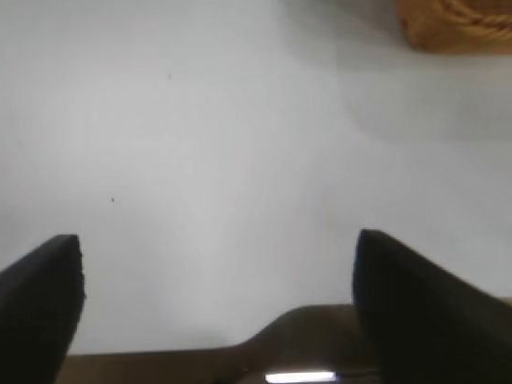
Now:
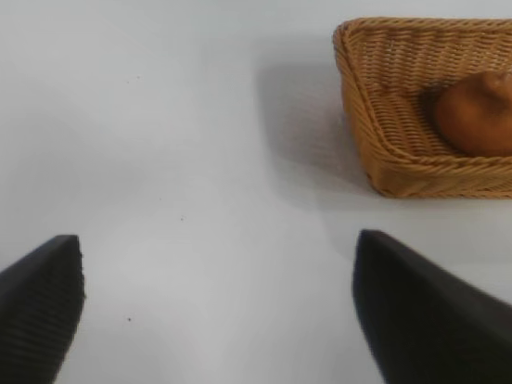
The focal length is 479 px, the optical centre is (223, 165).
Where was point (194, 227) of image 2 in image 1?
[186, 85]
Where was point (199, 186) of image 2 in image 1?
[193, 30]
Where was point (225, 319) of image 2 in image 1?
[221, 197]
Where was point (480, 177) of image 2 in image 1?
out of view
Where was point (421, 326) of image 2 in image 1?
on the gripper
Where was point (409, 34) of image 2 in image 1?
out of view
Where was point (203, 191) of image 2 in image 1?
[198, 37]
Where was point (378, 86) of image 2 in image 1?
out of view
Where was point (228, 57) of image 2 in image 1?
out of view
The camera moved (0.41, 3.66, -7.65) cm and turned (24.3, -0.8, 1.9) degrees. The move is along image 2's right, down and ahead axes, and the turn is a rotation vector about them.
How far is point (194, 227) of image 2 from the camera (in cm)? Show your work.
Match in image 1: (186, 85)
Lens distortion: small
With the camera's turn undone = (186, 85) rotated by (-24.3, 0.8, -1.9) degrees = (193, 293)
Parallax in y = 293 - 227 = 66 px
Pixels from centre = 293 - 165 = 128 px
Depth = (focal length * move down - pixels from centre * move ahead) / parallax = (479 * 3.66 - 128 * (-7.65)) / 66 = (1753.14 - (-979.2)) / 66 = 2732.34 / 66 = 41.4 cm
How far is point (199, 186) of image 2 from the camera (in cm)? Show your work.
Match in image 1: (193, 30)
Lens distortion: small
With the camera's turn undone = (193, 30) rotated by (-24.3, 0.8, -1.9) degrees = (200, 238)
Parallax in y = 238 - 186 = 52 px
Pixels from centre = 238 - 165 = 73 px
Depth = (focal length * move down - pixels from centre * move ahead) / parallax = (479 * 3.66 - 73 * (-7.65)) / 52 = (1753.14 - (-558.45)) / 52 = 2311.59 / 52 = 44.5 cm
